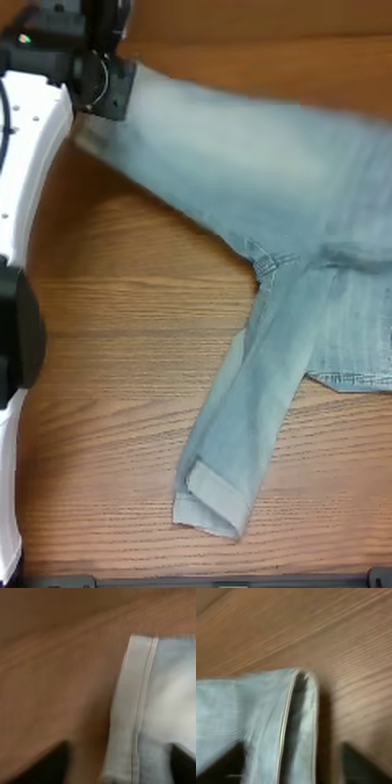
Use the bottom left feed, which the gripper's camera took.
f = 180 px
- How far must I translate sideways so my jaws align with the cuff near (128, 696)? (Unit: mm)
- right: 10 millimetres
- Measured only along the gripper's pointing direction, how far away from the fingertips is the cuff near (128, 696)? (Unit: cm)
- 13.0 centimetres
